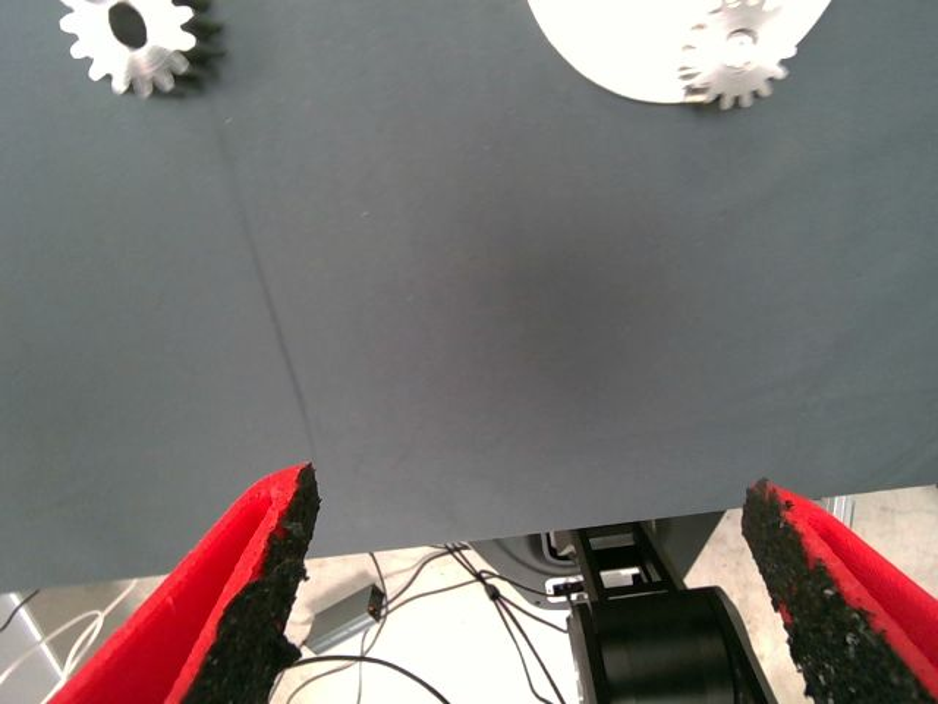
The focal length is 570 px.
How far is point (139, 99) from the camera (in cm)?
25.5
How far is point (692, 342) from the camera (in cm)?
30.7
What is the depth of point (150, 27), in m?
0.229
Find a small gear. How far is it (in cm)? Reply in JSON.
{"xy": [735, 52], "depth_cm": 24.2}
